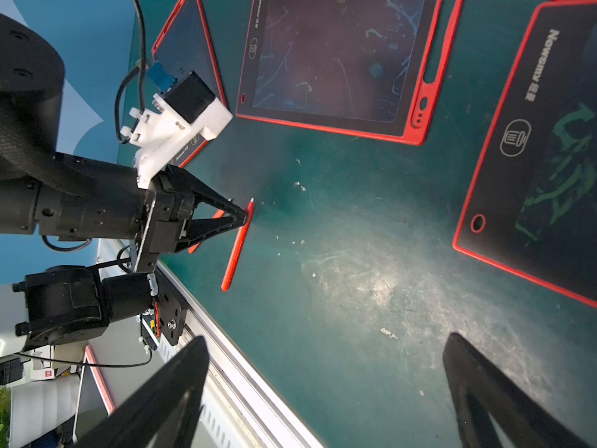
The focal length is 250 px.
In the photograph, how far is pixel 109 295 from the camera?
0.392 metres

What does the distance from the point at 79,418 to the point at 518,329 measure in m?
1.014

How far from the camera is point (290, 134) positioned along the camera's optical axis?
25.6 cm

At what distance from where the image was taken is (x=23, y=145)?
0.154 m

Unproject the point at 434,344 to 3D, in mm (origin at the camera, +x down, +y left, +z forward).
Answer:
(80, -99, 176)

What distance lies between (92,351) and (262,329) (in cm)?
62.2

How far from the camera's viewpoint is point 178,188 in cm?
21.5

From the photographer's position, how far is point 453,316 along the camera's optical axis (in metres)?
0.168

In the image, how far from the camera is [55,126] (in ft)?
0.529

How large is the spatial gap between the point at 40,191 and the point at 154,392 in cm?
18.2

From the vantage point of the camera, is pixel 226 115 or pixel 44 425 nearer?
pixel 226 115

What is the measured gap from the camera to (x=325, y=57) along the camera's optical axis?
0.226 metres

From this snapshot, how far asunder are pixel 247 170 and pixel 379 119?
0.541ft

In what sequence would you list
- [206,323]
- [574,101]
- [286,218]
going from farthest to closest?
[206,323] → [286,218] → [574,101]

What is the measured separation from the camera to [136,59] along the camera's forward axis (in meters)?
0.509

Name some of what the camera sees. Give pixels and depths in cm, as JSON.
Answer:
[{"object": "stylus", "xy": [235, 252], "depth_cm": 31.4}]

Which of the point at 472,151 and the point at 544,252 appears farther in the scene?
the point at 472,151

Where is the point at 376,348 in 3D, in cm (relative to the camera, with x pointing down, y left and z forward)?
(9.4, -6.5, 20.5)
